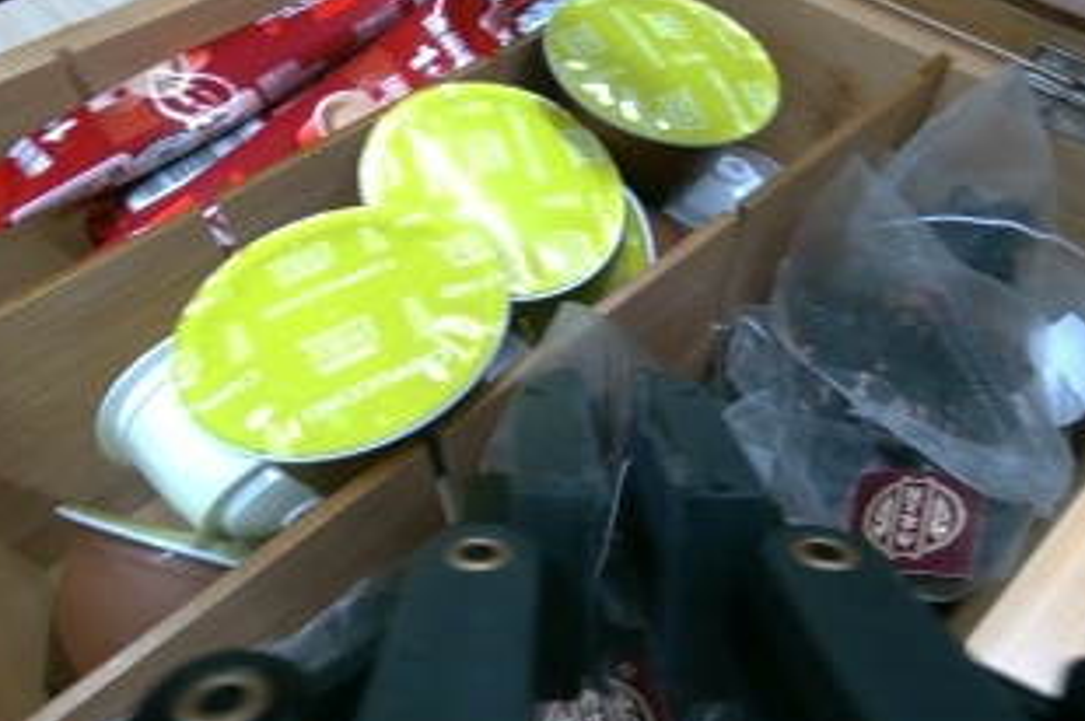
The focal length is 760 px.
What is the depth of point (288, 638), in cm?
10.4
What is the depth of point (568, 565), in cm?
7.5
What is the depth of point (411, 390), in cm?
10.6
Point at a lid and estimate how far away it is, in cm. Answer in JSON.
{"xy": [341, 323], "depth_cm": 11.5}
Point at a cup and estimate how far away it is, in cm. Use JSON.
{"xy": [232, 495], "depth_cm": 13.9}
